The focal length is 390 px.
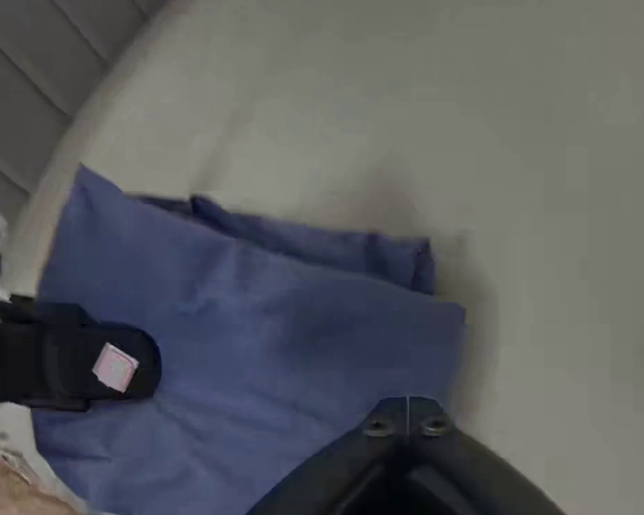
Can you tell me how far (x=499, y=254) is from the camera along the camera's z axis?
0.656 feet

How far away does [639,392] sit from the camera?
137 millimetres

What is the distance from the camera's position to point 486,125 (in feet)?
0.78

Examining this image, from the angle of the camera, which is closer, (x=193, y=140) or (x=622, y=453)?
(x=622, y=453)

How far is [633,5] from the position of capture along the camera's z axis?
0.22m

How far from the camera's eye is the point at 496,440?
0.16 m

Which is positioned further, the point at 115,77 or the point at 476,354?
the point at 115,77

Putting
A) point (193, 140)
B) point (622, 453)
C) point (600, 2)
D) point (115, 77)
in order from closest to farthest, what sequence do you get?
point (622, 453), point (600, 2), point (193, 140), point (115, 77)

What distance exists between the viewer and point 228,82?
1.357 feet

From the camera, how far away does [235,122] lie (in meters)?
0.37

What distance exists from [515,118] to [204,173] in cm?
26.8

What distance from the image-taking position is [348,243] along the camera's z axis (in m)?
0.24

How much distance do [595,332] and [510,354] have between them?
0.149 feet

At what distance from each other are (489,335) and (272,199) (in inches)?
7.28

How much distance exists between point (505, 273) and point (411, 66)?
197mm

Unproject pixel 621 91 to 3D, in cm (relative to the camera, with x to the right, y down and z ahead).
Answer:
(20.2, -11.7, 19.9)

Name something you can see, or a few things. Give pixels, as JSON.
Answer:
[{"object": "shirt", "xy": [265, 336]}]

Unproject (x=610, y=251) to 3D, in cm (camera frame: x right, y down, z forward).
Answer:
(15.2, -0.2, 16.9)
